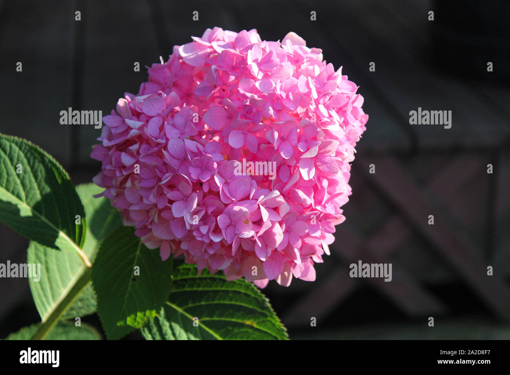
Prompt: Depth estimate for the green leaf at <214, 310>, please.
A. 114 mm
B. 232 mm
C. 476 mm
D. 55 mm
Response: C

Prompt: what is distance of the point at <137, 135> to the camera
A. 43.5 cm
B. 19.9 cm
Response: A

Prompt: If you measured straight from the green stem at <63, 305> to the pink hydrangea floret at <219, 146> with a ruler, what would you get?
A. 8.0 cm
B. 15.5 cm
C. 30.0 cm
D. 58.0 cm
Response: B

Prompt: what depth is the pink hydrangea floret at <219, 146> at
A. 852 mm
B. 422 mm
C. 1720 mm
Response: B

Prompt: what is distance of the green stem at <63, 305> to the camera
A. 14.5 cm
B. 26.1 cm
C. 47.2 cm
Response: C

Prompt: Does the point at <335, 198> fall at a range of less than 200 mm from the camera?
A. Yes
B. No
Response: B

